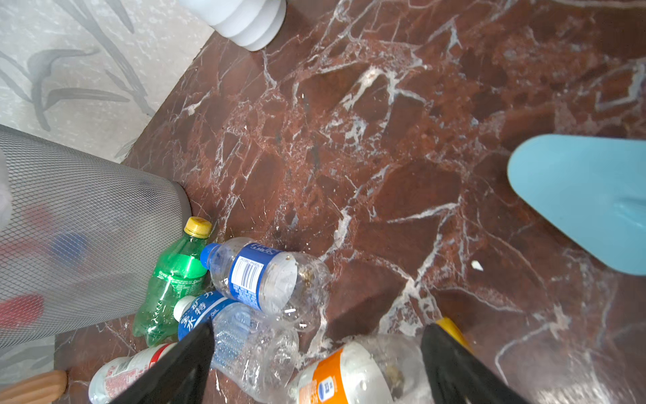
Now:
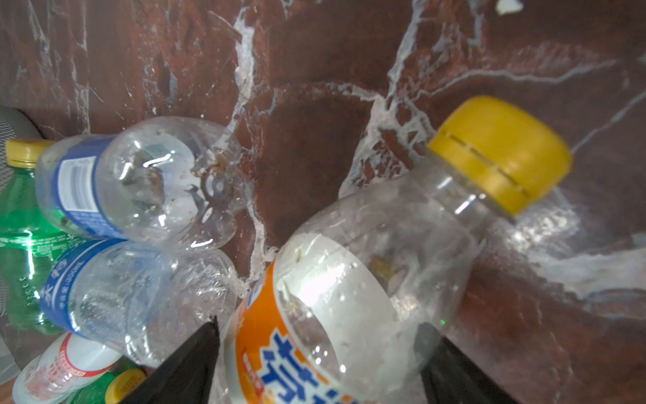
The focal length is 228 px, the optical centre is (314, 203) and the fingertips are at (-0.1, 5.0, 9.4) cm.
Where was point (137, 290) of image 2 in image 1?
[258, 343]
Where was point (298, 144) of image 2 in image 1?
[361, 284]
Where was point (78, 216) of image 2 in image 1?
[237, 288]
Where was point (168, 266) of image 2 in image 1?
[274, 334]
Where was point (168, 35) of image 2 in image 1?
[301, 197]
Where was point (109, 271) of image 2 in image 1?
[236, 323]
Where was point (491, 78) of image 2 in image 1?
[467, 294]
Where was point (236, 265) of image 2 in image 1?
[300, 342]
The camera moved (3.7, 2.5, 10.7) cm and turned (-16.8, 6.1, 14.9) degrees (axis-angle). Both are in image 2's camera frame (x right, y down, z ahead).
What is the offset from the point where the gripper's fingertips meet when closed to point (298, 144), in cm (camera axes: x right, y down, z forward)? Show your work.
Match in image 1: (361, 284)
Lens distortion: small, but non-square pixels can throw off triangulation
Depth ≈ 12.0 cm
Right of the camera ≈ -0.8 cm
Down from the camera ≈ -2.9 cm
Offset = (right, down, depth) − fingertips = (-0.8, -2.9, 12.0) − (-0.1, 5.0, 9.4) = (-0.7, -7.9, 2.6) cm
Between the fingers? no
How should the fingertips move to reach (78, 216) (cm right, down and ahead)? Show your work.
Match in image 1: (237, 288)
Lens distortion: small
Without the rotation = (237, 288) rotated by (16.8, -6.1, -14.9) degrees = (231, 239)
Disparity in x = 231 − 78 = 153 px
Pixels from centre = 231 − 314 = -83 px
Depth = (focal length × move right − pixels from centre × move ahead) ÷ disparity = (228 × 3.7 − (-83) × 10.7) ÷ 153 = (843.6 − (-888.1)) ÷ 153 = 1731.7 ÷ 153 = 11.3 cm
Right of the camera = (x − centre x) × depth ÷ focal length = (78 − 314) × 11.3 ÷ 228 = -11.7 cm
Down from the camera = (y − centre y) × depth ÷ focal length = (216 − 203) × 11.3 ÷ 228 = 0.6 cm
Offset = (right, down, depth) − fingertips = (-11.7, 0.6, 11.3) − (-0.1, 5.0, 9.4) = (-11.6, -4.4, 1.9) cm
Between the fingers? no
